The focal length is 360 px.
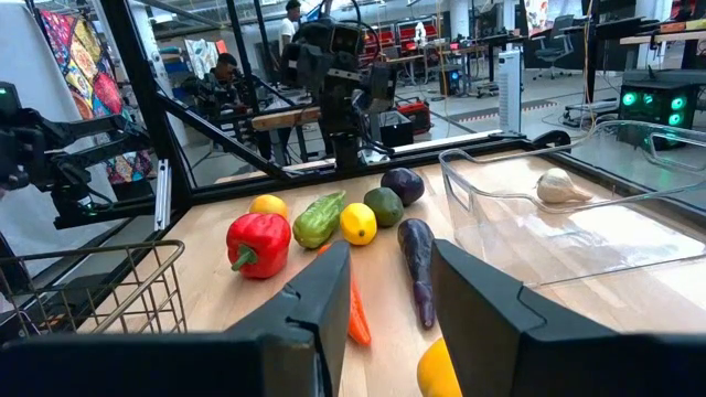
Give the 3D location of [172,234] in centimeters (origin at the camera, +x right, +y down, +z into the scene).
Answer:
(-32.1, 6.0, 63.9)

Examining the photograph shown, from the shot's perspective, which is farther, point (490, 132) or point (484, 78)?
point (484, 78)

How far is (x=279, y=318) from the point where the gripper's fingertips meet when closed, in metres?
0.05

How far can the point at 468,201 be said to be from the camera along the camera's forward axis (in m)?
0.39

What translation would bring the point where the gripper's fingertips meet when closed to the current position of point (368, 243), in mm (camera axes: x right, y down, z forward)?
(13, 38, 376)

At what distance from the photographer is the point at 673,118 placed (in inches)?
105.43

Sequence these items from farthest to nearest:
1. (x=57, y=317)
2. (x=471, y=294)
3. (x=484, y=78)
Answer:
(x=484, y=78), (x=57, y=317), (x=471, y=294)

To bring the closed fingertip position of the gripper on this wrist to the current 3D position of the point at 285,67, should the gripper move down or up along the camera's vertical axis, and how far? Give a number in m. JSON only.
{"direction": "up", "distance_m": 0.215}

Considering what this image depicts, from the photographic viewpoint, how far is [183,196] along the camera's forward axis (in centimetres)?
76.0

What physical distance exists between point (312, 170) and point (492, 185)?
1.262 ft

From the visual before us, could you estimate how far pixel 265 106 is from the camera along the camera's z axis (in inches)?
92.08

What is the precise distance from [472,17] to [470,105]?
118.1 cm

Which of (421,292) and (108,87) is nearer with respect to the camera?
(421,292)

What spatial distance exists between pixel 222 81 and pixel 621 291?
311.0cm

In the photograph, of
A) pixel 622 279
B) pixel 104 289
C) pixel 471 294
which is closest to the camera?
pixel 471 294

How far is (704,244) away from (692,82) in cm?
317.8

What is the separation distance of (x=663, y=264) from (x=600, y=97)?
415.0cm

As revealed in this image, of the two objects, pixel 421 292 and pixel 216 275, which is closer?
pixel 421 292

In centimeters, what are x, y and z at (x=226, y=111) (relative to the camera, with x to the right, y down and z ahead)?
(-90.7, -64.7, 259.2)

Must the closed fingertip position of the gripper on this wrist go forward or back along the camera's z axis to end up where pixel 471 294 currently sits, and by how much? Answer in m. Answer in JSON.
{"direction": "back", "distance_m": 0.035}

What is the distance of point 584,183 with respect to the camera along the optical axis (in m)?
0.55

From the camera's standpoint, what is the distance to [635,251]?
37.1cm

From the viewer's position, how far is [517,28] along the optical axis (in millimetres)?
4435

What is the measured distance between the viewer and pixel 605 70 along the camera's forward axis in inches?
139.93

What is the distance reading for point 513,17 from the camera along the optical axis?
451.8cm

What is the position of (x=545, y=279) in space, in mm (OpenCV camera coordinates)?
(193, 78, 355)

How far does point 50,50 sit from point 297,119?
91.66 inches
